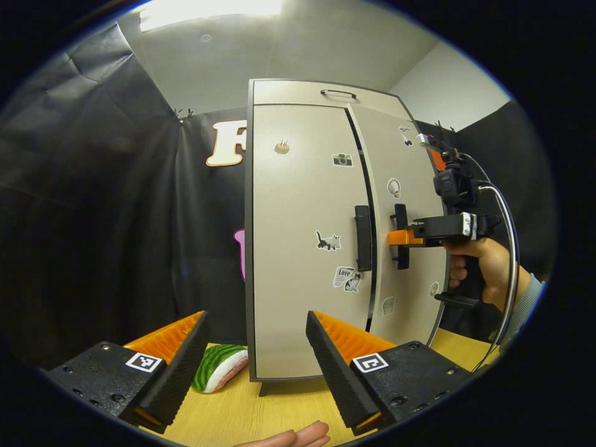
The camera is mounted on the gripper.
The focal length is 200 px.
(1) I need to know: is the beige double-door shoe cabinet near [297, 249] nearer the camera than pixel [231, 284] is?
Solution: Yes.
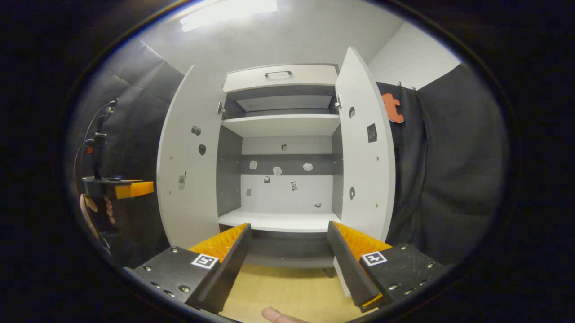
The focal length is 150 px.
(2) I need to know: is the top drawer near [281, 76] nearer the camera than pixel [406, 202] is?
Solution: Yes.
